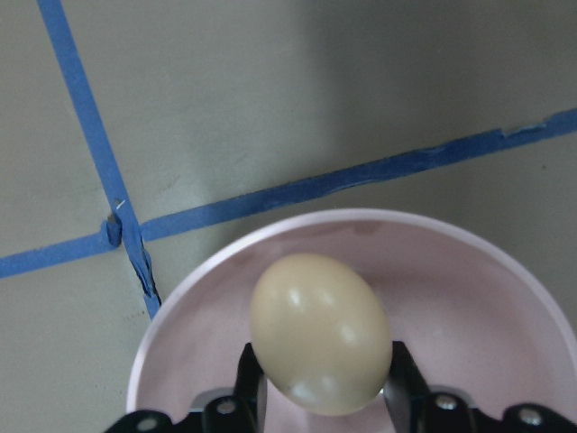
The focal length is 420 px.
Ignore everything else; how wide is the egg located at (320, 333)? About 0.048 m
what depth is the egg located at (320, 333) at About 0.133 m
